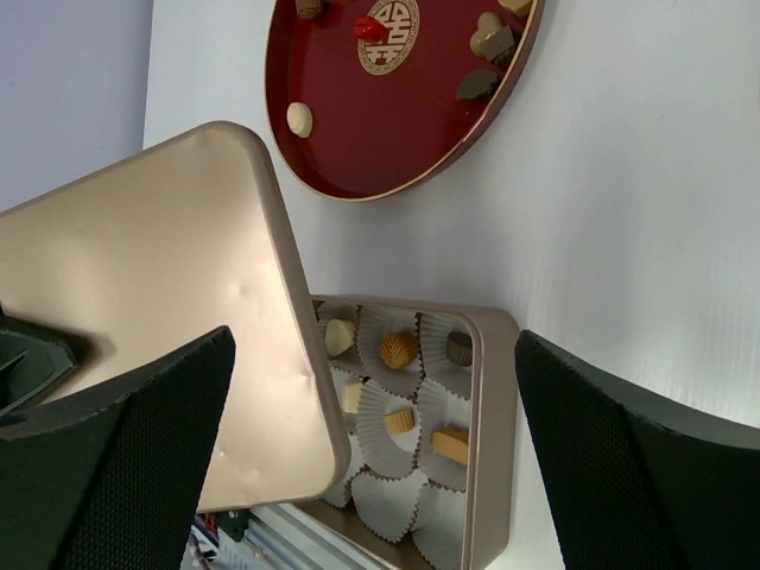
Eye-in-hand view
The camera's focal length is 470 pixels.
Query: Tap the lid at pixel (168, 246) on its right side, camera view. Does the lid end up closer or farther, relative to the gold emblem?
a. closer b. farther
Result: b. farther
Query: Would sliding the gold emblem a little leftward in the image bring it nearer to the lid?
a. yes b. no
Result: a. yes
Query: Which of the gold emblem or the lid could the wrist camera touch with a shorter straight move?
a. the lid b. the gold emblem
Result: a. the lid
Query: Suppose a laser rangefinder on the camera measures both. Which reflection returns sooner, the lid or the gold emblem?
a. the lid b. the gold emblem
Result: a. the lid
